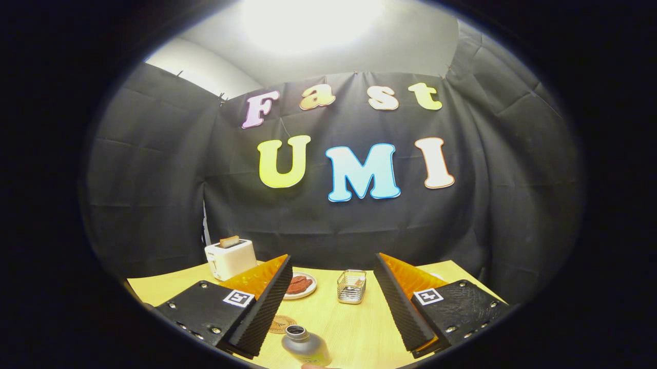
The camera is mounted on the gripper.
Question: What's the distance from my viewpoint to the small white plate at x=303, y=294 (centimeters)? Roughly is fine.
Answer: 40 centimeters.

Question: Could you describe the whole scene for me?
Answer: A wide fisheye view shows two gripper jaws reaching over a pale wooden table with a few kitchen-style items on it. Black fabric hangs behind the table, decorated with large colourful letters. A bright light shines from above.

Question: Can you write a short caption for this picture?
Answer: An open gripper hovers over a tabletop in front of a black backdrop with colourful letters.

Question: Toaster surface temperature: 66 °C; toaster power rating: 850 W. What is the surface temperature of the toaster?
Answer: 66 °C

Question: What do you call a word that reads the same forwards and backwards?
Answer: A palindrome

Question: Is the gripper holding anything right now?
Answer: No, its two jaws are open with nothing held between them.

